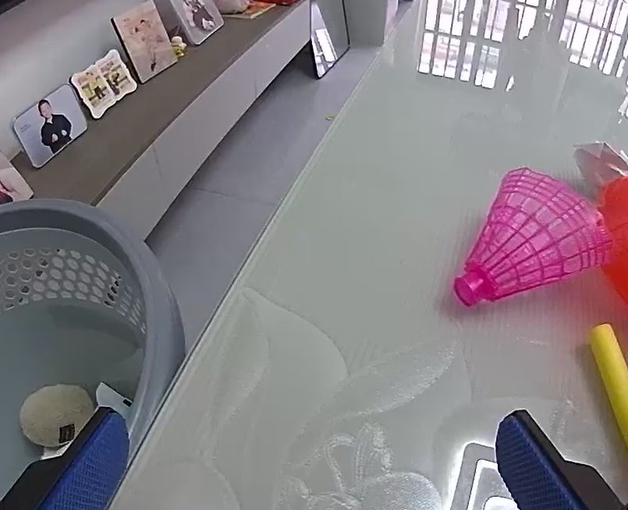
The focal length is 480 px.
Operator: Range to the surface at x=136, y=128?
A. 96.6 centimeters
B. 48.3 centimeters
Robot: A
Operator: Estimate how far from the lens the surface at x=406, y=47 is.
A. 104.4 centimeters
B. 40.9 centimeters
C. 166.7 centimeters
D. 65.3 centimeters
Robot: B
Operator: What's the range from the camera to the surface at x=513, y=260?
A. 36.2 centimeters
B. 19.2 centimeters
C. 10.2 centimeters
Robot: B
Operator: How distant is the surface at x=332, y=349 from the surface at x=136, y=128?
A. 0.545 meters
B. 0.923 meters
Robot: B
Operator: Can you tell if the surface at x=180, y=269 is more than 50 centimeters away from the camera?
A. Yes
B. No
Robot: A
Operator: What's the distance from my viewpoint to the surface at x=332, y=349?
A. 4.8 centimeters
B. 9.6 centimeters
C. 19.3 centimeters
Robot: C
